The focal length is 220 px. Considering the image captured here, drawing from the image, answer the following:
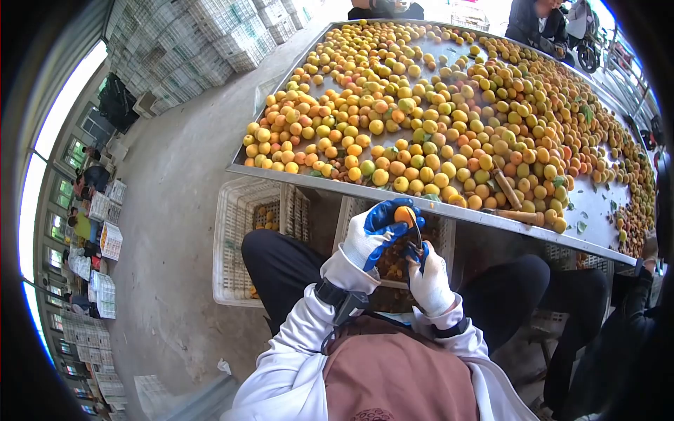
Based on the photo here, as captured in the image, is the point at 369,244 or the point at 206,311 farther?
the point at 206,311

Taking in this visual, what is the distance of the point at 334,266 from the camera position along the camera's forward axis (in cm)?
34.9

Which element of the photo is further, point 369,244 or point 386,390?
point 369,244

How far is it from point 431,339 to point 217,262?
799mm

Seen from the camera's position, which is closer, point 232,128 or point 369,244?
point 369,244

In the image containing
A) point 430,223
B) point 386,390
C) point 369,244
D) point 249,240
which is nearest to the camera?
point 386,390

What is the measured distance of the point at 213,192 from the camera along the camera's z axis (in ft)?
3.983

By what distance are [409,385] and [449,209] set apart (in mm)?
340

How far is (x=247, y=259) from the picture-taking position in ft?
1.519

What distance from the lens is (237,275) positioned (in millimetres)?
838

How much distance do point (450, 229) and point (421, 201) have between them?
0.661 ft

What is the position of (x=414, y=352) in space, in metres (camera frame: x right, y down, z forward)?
(0.109, 0.224, 0.273)

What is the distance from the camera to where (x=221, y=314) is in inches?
35.99

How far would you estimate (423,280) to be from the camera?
1.053 feet

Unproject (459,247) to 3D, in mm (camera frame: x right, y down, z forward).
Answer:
(495, 163, 833)

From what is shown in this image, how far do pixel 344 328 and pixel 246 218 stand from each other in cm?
79.5

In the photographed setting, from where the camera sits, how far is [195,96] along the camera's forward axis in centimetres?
187.0

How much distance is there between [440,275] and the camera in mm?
320

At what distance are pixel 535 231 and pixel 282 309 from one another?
625mm

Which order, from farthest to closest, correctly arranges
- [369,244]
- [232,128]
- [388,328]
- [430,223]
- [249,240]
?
1. [232,128]
2. [430,223]
3. [249,240]
4. [388,328]
5. [369,244]

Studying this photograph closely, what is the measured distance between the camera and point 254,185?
905mm

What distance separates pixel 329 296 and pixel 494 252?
0.686m

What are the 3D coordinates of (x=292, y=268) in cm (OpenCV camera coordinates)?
(-11.8, 13.1, 46.2)
